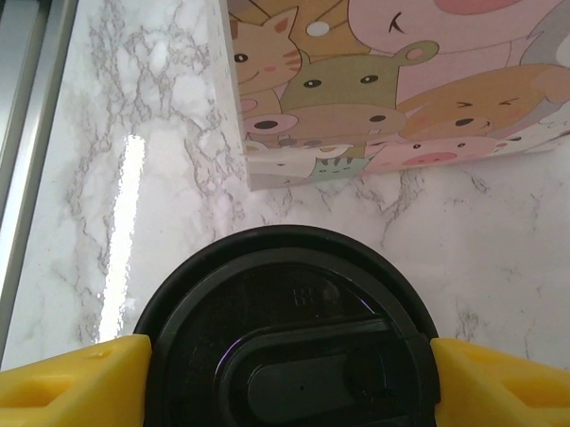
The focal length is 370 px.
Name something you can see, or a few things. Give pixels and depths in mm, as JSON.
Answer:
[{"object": "round black lid", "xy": [287, 342], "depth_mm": 97}]

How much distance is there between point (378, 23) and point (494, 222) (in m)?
0.188

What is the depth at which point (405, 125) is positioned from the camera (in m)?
0.156

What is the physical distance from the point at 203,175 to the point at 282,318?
0.148m

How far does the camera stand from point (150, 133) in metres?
0.235

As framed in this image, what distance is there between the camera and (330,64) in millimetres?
108

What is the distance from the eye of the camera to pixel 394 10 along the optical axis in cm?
8.9

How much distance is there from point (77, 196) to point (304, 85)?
17.0 centimetres

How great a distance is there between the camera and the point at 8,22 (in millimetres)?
247

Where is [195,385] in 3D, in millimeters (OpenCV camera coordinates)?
(-23, 44, 94)

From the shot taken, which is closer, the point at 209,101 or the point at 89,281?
the point at 89,281

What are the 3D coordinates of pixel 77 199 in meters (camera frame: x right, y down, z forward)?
(-0.124, -0.008, 0.222)

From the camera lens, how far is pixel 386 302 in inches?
3.96

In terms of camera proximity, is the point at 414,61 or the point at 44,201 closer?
the point at 414,61

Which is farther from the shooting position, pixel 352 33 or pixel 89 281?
pixel 89 281

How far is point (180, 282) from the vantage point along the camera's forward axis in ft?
0.350

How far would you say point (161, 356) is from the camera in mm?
94

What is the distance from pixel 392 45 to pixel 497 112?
0.077m
